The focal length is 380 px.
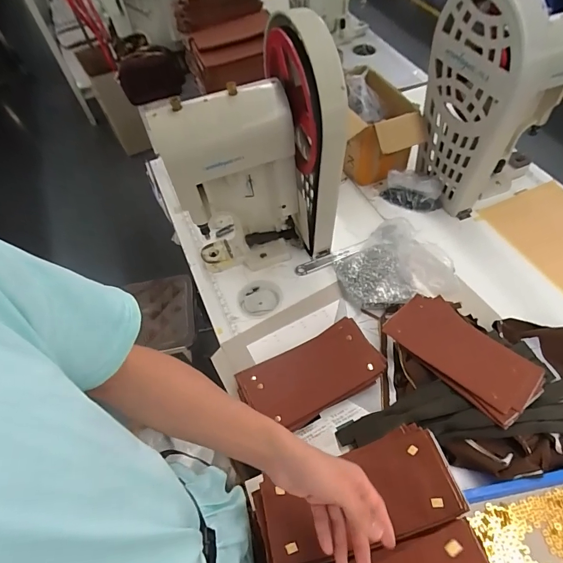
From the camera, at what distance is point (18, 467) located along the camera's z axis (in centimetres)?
21.2

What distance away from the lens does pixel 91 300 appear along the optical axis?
1.141ft

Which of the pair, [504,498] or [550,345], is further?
[550,345]

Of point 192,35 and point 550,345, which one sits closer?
point 550,345

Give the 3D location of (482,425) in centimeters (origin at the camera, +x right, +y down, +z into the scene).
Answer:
(33.8, 24.4, 60.0)

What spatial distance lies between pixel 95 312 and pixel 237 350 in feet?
1.628

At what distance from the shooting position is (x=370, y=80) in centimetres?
104.4

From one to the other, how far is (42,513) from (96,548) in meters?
0.050

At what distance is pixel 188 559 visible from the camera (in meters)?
0.331

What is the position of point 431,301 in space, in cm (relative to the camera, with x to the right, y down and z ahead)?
(30.5, 4.3, 75.1)

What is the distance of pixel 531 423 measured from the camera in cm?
60.2

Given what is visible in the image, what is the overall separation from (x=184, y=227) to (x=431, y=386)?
733mm

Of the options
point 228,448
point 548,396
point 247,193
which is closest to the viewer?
point 228,448

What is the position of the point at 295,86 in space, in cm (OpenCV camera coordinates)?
(3.0, -36.3, 75.4)

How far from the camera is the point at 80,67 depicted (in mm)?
2146

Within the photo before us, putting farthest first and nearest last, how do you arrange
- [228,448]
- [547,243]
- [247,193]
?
[547,243] > [247,193] > [228,448]

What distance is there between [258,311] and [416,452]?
18.67 inches

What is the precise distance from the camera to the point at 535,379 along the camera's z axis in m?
0.631

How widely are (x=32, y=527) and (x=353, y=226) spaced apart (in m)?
0.951

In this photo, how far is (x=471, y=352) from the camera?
0.671m

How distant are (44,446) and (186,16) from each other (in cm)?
130.0

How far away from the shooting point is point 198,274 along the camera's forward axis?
0.966 meters

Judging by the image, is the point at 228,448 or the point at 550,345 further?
the point at 550,345
